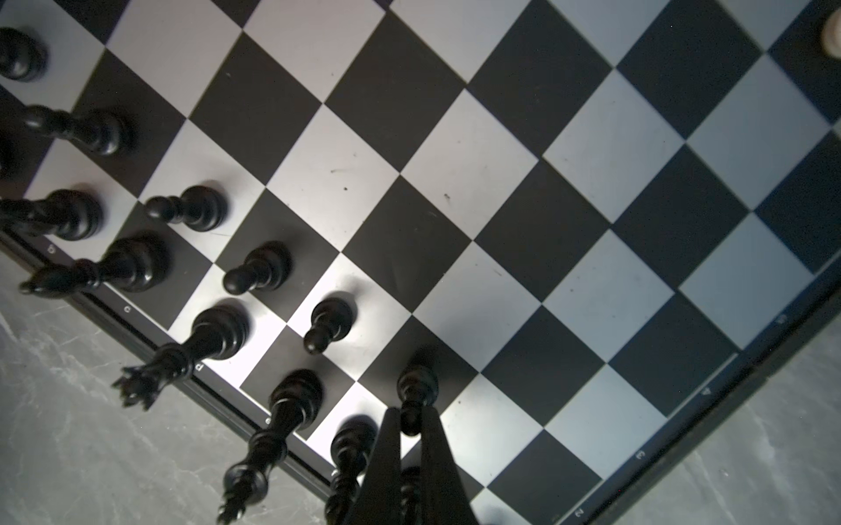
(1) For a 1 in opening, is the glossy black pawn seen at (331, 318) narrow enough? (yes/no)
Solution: Yes
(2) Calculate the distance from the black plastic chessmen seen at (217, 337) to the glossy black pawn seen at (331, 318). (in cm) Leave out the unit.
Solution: 4.2
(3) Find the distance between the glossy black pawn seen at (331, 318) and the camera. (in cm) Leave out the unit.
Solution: 10.8
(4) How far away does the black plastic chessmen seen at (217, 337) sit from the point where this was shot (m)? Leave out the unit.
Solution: 0.108
